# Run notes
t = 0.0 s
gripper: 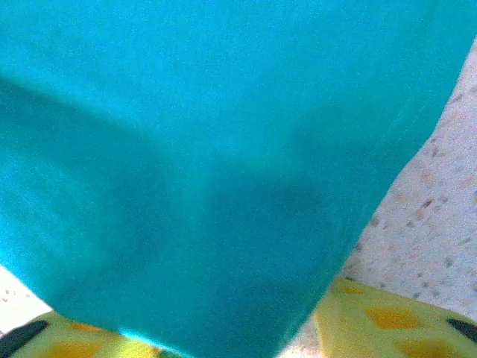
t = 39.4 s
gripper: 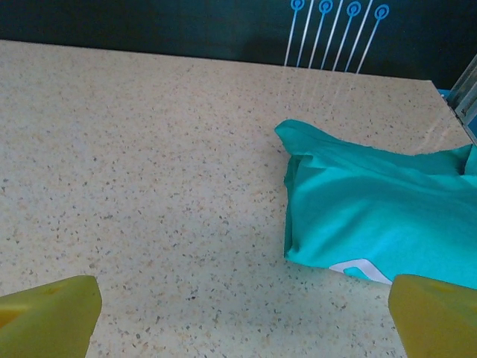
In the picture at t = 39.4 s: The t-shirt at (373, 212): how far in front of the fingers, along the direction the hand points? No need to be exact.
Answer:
10 cm ahead.
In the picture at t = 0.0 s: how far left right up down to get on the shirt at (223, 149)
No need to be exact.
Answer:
Shift 1 cm left and 4 cm up.
